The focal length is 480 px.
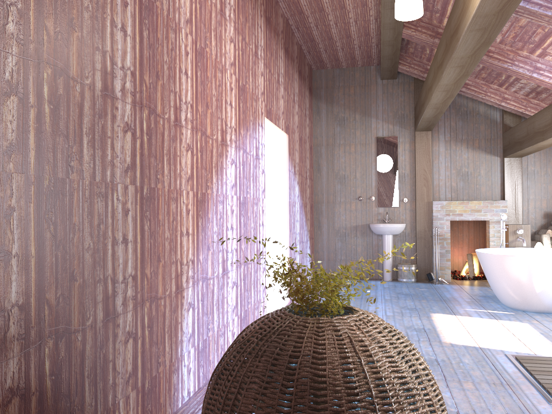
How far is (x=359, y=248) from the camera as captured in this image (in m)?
8.18

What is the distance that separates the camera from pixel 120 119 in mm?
2233

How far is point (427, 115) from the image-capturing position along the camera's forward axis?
6593 mm

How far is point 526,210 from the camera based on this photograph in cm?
765

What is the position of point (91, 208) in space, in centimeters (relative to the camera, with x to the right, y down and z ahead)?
(-77, 1, 200)

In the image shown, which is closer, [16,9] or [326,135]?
[16,9]

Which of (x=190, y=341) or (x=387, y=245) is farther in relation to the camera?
(x=387, y=245)

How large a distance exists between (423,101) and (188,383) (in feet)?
16.5

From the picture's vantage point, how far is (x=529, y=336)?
435 cm

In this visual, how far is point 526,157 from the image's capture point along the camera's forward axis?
7.65 metres

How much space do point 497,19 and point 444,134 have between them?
481 cm

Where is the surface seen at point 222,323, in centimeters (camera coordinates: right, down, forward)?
(-40, 88, 362)

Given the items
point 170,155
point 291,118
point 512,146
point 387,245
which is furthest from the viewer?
point 387,245

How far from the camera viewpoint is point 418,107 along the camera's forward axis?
7.31 m

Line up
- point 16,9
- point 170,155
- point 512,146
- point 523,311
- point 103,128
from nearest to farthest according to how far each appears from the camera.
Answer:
1. point 16,9
2. point 103,128
3. point 170,155
4. point 523,311
5. point 512,146

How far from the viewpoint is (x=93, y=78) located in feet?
6.64

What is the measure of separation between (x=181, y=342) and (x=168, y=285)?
15.8 inches

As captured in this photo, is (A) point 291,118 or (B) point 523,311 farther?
(A) point 291,118

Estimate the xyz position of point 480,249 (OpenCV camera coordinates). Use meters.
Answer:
(2.60, 0.54, 6.08)

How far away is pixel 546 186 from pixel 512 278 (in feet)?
10.0

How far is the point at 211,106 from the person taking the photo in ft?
11.3

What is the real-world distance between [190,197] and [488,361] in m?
2.55

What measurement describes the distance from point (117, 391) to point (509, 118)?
738 centimetres
